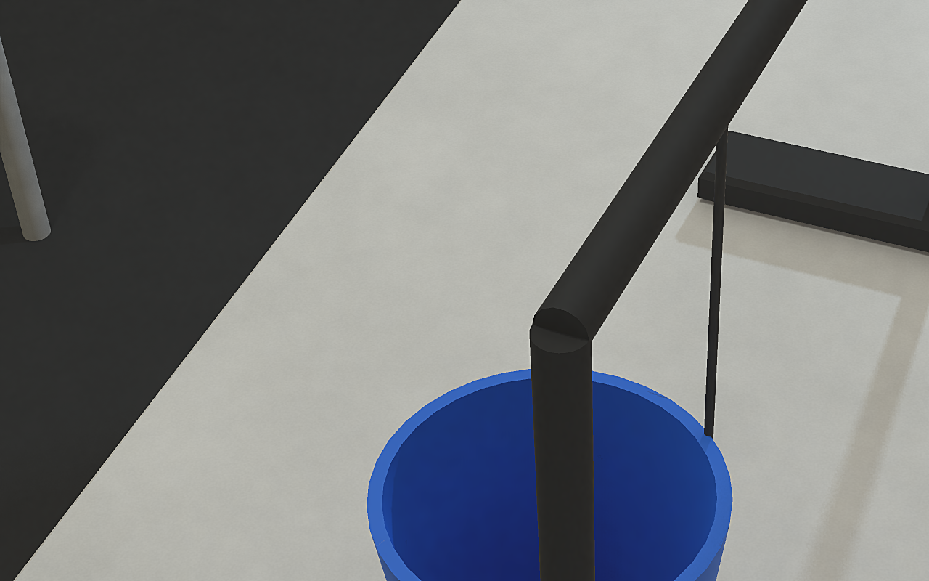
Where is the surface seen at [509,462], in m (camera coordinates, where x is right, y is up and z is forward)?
(0.010, -0.037, 0.381)

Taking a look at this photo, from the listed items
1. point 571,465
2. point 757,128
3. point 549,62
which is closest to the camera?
point 571,465

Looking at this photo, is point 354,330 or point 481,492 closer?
point 481,492

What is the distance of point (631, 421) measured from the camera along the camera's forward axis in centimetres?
36.9

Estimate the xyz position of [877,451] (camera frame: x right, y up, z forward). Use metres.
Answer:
(0.120, -0.047, 0.512)

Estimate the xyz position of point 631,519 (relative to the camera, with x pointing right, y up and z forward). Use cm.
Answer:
(3.6, -5.0, 38.3)

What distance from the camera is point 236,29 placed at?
2.079 m

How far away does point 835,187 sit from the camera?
59.1cm

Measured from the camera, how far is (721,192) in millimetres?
315

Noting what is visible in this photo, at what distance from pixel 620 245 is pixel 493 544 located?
0.144m

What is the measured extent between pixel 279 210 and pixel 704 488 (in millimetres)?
1472

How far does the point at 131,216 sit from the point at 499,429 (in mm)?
1477

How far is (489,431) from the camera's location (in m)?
0.375

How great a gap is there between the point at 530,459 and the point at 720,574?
0.393 feet

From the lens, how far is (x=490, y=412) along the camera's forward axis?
37.3cm

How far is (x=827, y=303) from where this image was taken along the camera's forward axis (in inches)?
22.20

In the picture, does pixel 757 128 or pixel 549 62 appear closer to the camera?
pixel 757 128

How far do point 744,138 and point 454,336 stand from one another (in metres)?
0.133

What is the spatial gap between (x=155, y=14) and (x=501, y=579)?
5.917ft

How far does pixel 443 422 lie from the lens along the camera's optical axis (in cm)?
36.7

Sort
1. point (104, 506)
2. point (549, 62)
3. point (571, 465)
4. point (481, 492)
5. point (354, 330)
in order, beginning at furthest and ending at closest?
point (549, 62) > point (354, 330) > point (104, 506) > point (481, 492) > point (571, 465)

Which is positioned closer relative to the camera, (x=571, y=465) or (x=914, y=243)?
(x=571, y=465)

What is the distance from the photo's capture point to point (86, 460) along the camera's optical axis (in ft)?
5.043
